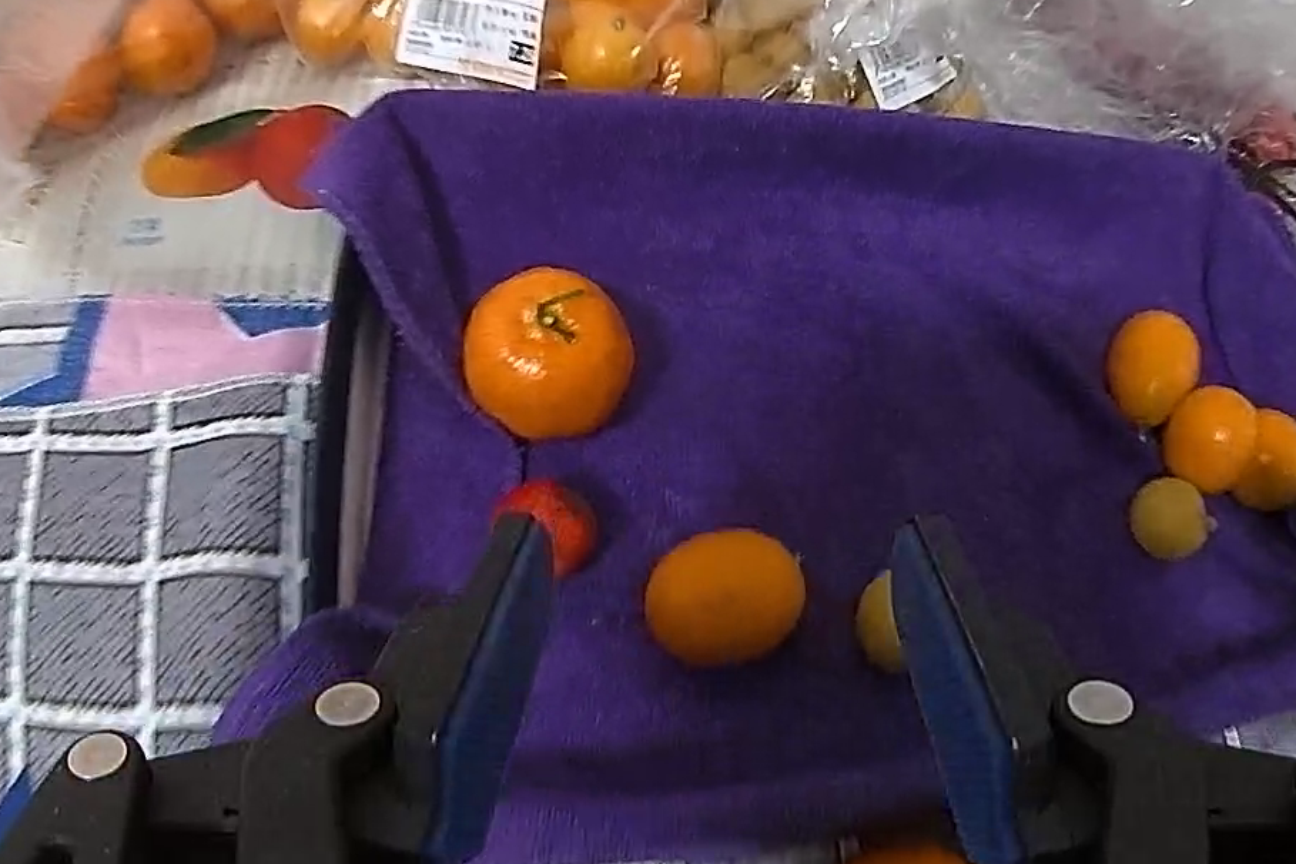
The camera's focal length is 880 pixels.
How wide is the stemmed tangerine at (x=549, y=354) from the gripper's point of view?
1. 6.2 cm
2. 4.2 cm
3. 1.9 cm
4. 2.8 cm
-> 2
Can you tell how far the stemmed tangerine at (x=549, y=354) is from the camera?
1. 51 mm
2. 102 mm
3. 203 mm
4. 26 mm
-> 3
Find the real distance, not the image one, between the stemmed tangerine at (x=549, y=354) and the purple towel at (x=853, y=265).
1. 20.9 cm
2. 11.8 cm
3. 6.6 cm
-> 2
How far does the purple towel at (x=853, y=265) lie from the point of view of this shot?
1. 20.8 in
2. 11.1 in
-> 2
